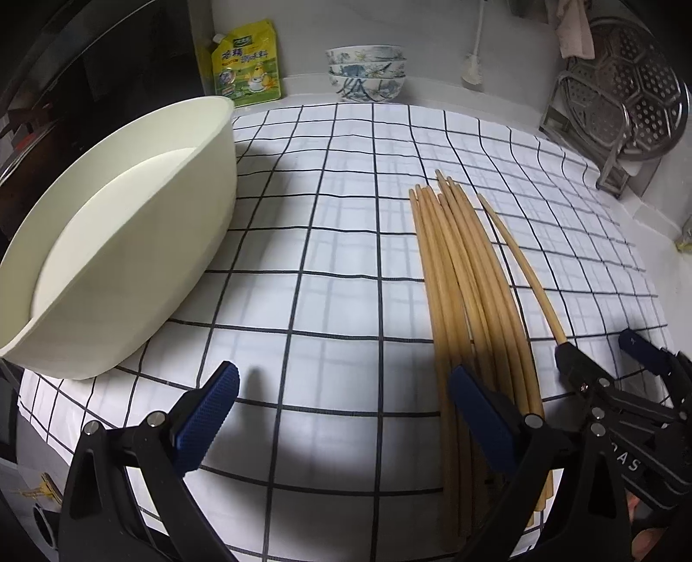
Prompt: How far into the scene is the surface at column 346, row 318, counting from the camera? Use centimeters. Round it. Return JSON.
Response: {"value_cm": 14}

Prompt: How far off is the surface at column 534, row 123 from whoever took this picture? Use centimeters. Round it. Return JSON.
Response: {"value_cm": 38}

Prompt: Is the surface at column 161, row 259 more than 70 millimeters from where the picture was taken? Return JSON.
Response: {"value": true}

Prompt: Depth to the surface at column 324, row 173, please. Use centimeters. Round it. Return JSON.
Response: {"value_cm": 22}

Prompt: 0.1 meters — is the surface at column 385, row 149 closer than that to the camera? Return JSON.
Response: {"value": false}

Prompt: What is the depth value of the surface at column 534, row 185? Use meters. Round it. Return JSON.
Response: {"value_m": 0.23}

